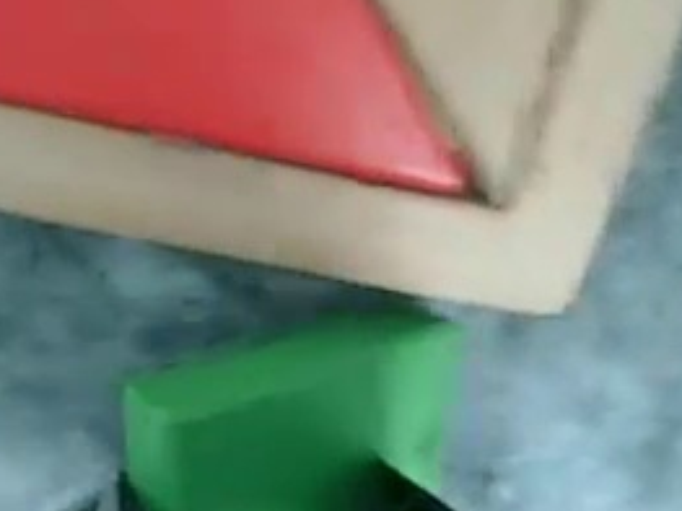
<question>Need to know if the surface at 115,470 is further from the camera than the surface at 115,11. True or false?</question>
<answer>True.</answer>
<question>Checking: how far is the surface at 115,11 from the surface at 115,470? No need to be exact.</question>
<answer>~5 cm.</answer>
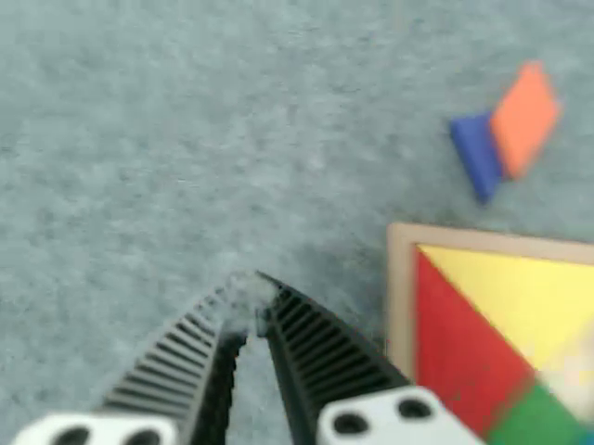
<question>Need to know if the surface at 518,185 is further from the camera than the tray at 401,278. True or false?</question>
<answer>True.</answer>
<question>Checking: how far is the surface at 417,419 from the tray at 401,278? No need to be exact.</question>
<answer>~10 cm.</answer>
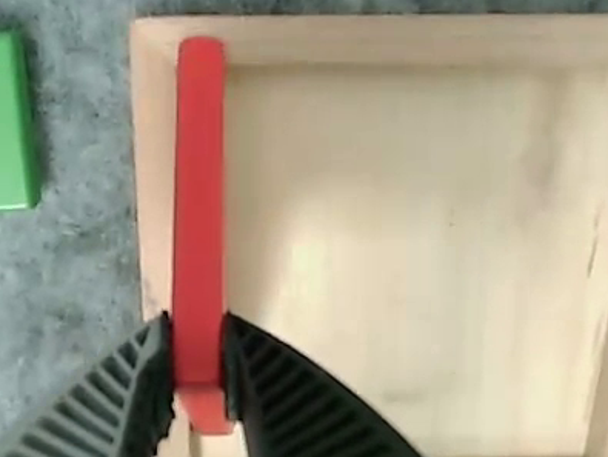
<question>Need to know if the surface at 461,28 is further from the camera than the surface at 573,216. True or false?</question>
<answer>False.</answer>
<question>Checking: how far is the surface at 90,314 from the surface at 461,28? No need to be exact.</question>
<answer>~10 cm.</answer>
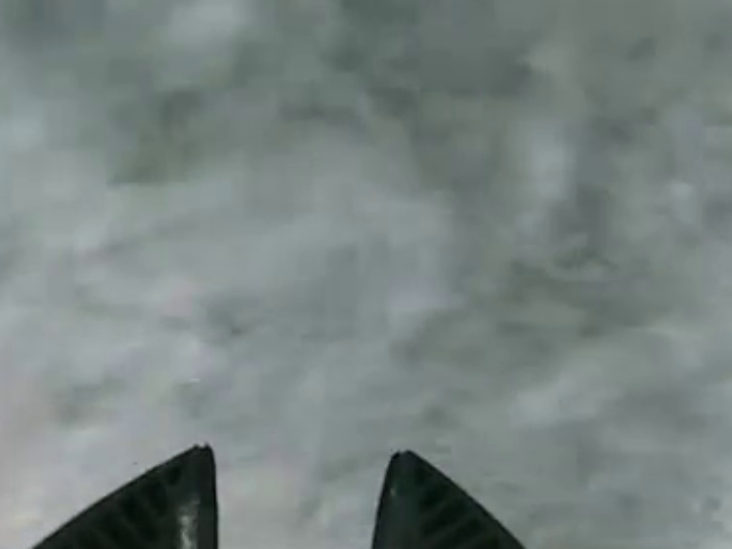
<question>Need to know if the surface at 289,375 is further from the camera than the surface at 114,22. True or false?</question>
<answer>True.</answer>
<question>Checking: how far is the surface at 289,375 from the surface at 63,204? No need to be exact.</question>
<answer>~5 cm.</answer>
